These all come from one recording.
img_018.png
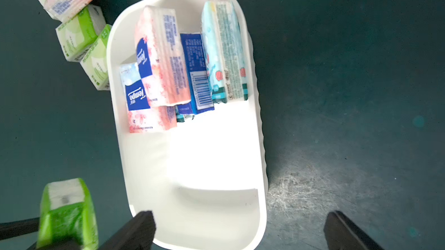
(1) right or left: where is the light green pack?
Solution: Left
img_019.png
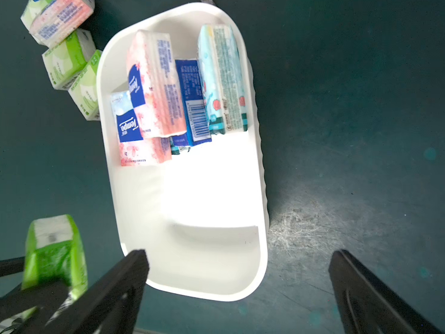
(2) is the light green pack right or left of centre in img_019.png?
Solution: Left
